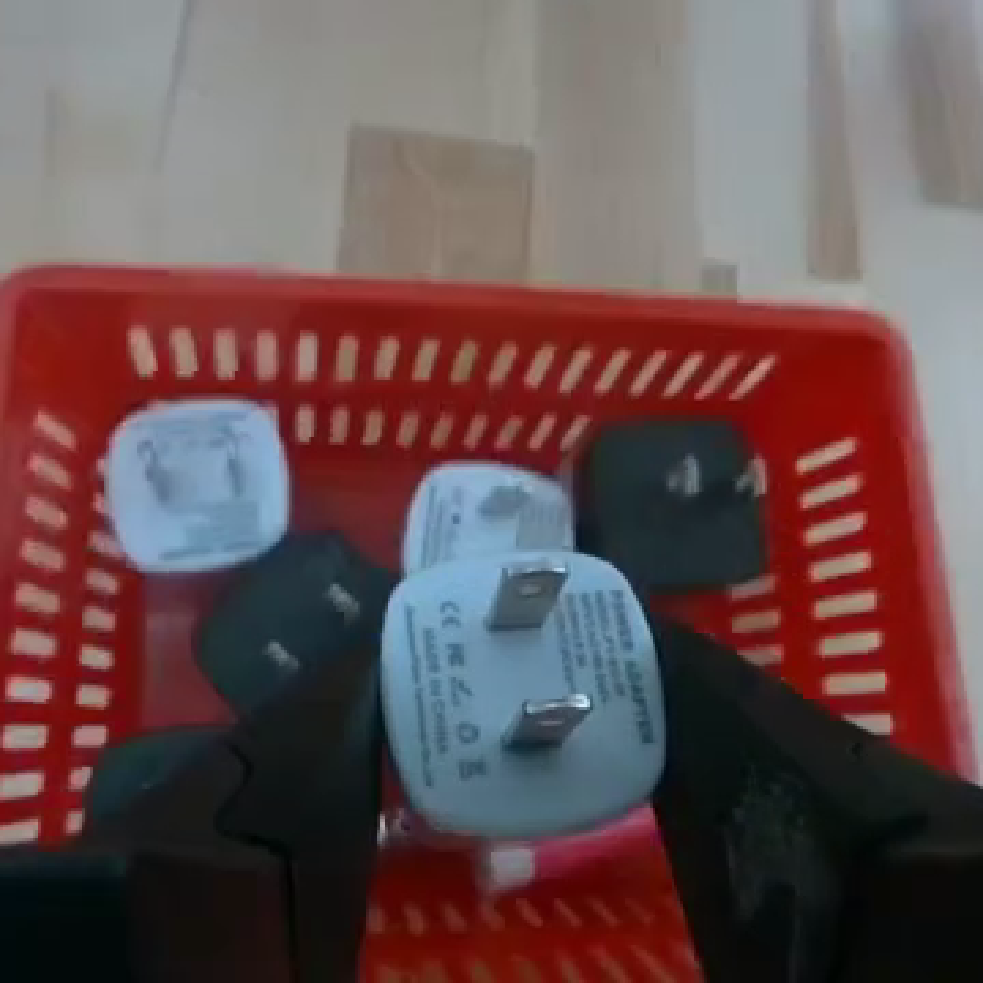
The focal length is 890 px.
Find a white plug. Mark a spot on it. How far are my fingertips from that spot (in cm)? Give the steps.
Where the fingertips would meet: pixel (519, 655), depth ≈ 11.0 cm
White plug: pixel (197, 490), depth ≈ 15.1 cm
Forward = object depth - fingertip depth = 15.1 - 11.0 = 4.1 cm
Right of the fingertips ≈ -5.1 cm
Down from the fingertips ≈ -2.1 cm
Total distance = sqrt(forward^2 + right^2 + down^2) = sqrt(4.1^2 + (-5.1)^2 + (-2.1)^2) = 6.9 cm
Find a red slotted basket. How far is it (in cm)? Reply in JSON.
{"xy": [410, 372], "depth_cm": 15.9}
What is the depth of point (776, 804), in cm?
7.0
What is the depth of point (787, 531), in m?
0.175
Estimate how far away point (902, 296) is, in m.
0.228
